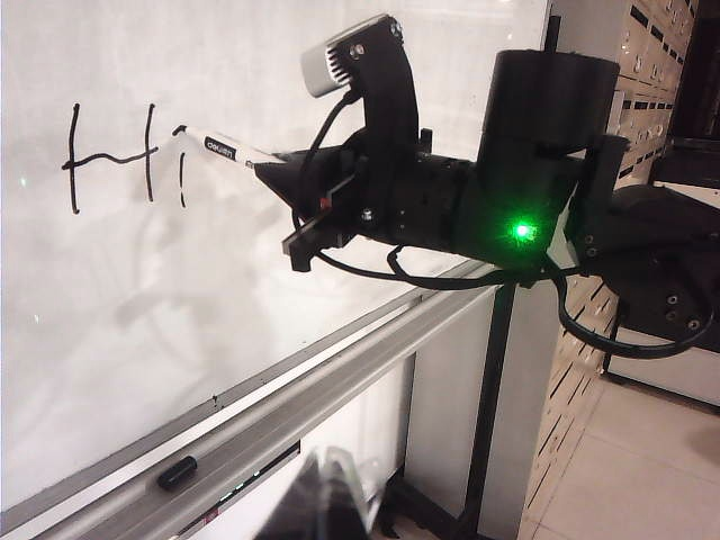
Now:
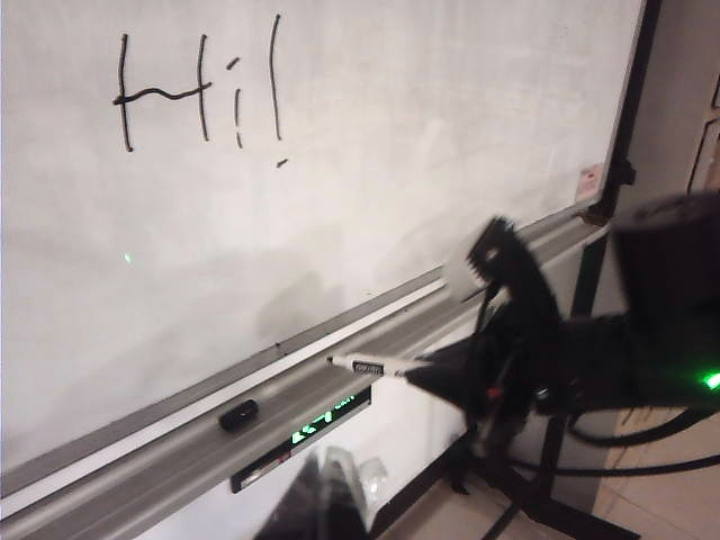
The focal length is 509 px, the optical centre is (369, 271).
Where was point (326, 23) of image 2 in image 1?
[266, 93]
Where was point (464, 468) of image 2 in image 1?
[393, 511]
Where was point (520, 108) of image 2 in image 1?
hidden
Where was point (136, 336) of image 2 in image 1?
[74, 397]
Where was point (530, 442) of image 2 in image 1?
[454, 480]
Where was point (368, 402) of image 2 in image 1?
[297, 452]
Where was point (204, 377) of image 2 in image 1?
[141, 435]
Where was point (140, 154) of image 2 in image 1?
[85, 216]
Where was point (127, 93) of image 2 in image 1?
[76, 159]
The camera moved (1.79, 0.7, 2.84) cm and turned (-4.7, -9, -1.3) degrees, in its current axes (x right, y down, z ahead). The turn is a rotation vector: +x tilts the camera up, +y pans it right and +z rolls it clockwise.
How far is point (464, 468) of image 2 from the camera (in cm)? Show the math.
In image 1: (393, 511)
Lens distortion: small
With the camera's turn undone = (393, 511) rotated by (4.7, 9, 1.3) degrees = (467, 467)
Disparity in x = 467 − 464 = 3 px, too small to triangulate
Estimated depth ≈ 160.0 cm
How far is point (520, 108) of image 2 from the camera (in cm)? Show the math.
In image 1: hidden, so can't triangulate
Estimated depth ≈ 69.1 cm
